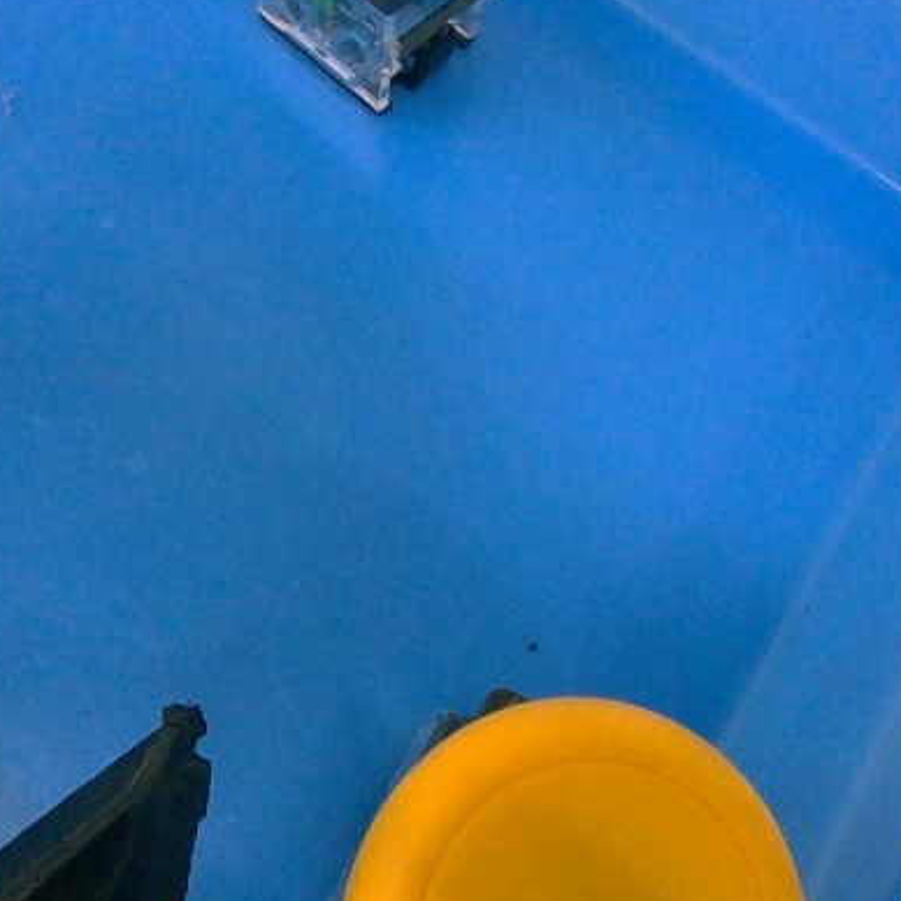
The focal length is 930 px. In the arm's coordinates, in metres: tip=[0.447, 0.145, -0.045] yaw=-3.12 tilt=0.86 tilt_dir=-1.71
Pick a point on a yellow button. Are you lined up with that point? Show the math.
Yellow button: pixel (574, 895)
Spot straight below the gripper: (582, 758)
Error right in the picture ~ -0.008 m
Error up in the picture ~ -0.013 m
Picture right, in the arm's axes = (cos(yaw), sin(yaw)) = (cos(-3.12), sin(-3.12)) = (-1.000, -0.022)
Picture up, in the arm's axes = (-sin(yaw), cos(yaw)) = (0.022, -1.000)
Move = error right * picture right + error up * picture up = -0.008 * (-1.000, -0.022) + (-0.013) * (0.022, -1.000) = (0.008, 0.013) m
Goal = tip + move = (0.447, 0.145) + (0.008, 0.013) = (0.455, 0.158) m
Length of the move = sqrt(0.008**2 + 0.013**2) = 0.015 m
Lined up (within 0.02 m)? 0.015 < 0.02, so yes
